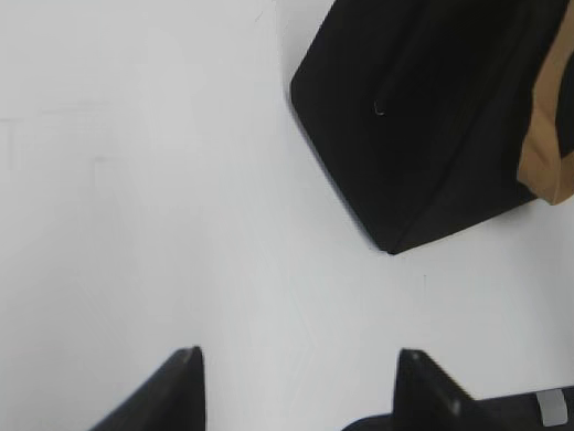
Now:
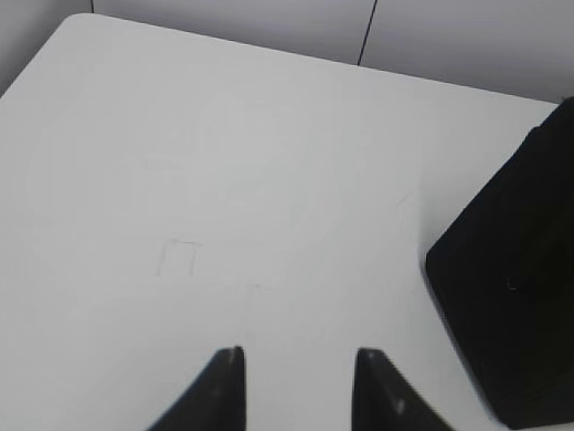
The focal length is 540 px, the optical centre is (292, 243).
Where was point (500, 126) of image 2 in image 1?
out of view
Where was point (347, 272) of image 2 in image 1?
[203, 121]
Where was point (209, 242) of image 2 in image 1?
[26, 114]
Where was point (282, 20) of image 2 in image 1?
out of view
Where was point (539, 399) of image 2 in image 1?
[414, 225]
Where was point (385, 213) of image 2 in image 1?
[239, 38]
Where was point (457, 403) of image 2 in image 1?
[338, 243]
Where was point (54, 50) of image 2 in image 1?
out of view
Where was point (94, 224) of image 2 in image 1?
out of view
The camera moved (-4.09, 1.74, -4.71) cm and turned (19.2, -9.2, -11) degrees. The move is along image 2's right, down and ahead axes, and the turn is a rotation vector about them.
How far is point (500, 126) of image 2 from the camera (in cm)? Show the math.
Same point in image 1: out of view, so can't triangulate
Depth ≈ 64.4 cm
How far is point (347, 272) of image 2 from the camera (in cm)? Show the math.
Same point in image 1: (203, 121)
Lens distortion: small
Without the rotation = (203, 121) rotated by (-19.2, 9.2, 11) degrees = (299, 298)
Disparity in x = 299 − 347 = -48 px
Pixels from centre = 299 − 292 = 7 px
Depth = (focal length × move right − pixels from centre × move ahead) / disparity = (540 × (-4.09) − 7 × (-4.71)) / (-48) = (-2208.6 − (-32.97)) / (-48) = -2175.63 / (-48) = 45.3 cm
